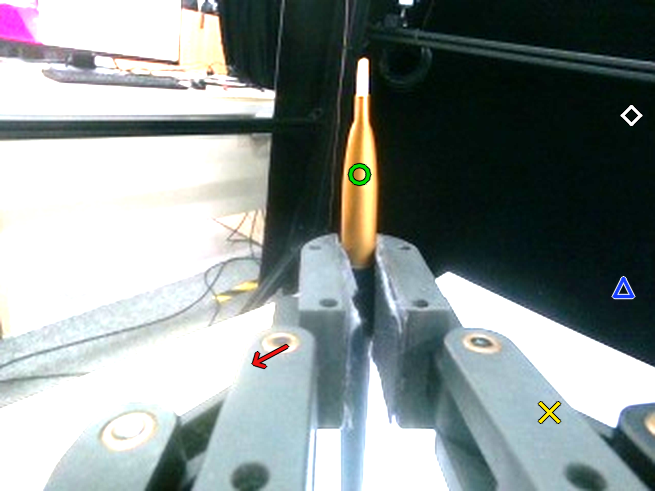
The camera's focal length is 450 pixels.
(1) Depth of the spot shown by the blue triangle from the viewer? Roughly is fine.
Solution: That's 1119 millimeters.
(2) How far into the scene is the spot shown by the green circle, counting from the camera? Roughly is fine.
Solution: 99 millimeters.
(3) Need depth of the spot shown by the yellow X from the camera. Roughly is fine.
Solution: Around 54 millimeters.
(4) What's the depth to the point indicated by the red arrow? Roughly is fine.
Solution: Maybe 63 millimeters.
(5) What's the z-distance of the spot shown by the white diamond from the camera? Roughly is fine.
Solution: The camera is 1041 millimeters from the spot shown by the white diamond.
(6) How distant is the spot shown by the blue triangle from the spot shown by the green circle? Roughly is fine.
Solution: My estimate is 1259 millimeters.
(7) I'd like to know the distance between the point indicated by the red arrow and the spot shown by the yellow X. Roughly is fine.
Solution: Approximately 38 millimeters.
